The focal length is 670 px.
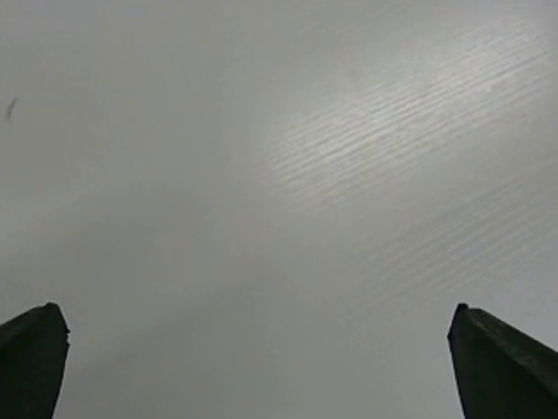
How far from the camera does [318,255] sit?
0.38 m

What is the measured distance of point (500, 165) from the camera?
1.283 feet

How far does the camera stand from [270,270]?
382 millimetres

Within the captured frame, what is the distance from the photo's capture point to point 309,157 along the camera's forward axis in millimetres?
383

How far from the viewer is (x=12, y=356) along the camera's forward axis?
0.395 ft

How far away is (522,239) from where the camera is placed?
393 millimetres

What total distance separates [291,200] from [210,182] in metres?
0.05

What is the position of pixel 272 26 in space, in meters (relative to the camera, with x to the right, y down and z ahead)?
(-0.004, -0.102, 0.380)

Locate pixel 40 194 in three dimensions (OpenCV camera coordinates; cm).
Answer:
(-13.2, -0.8, 37.2)

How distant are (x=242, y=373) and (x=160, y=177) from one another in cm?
12.0

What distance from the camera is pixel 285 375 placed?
38.4cm

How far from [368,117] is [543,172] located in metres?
0.11

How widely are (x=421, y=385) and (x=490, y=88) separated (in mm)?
177

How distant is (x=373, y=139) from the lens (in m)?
0.39

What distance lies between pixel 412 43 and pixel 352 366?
188 mm

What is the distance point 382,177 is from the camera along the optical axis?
38.6 cm

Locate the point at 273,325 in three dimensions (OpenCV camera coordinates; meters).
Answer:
(-0.003, 0.066, 0.383)

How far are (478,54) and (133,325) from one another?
25.0 centimetres
